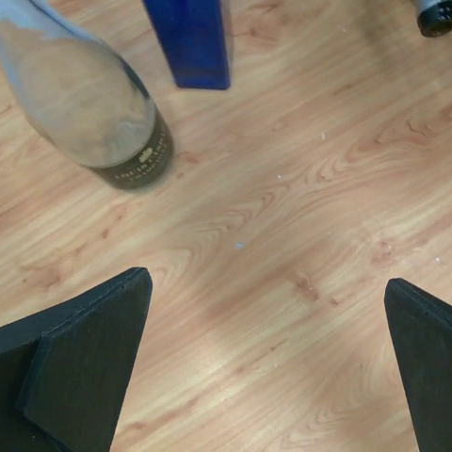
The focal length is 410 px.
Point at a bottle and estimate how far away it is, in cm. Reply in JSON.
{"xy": [79, 91], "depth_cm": 24.3}
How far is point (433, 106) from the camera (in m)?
0.439
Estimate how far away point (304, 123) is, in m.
0.434
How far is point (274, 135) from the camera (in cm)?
43.1
